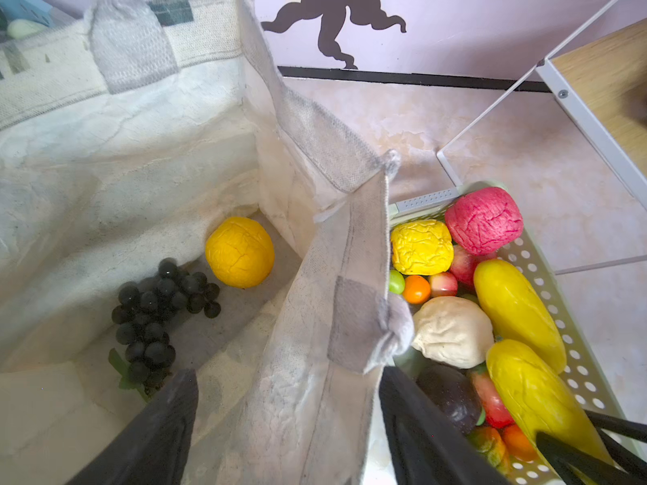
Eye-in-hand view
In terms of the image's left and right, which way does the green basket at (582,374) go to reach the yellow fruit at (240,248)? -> left
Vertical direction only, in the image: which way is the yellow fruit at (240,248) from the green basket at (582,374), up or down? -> up
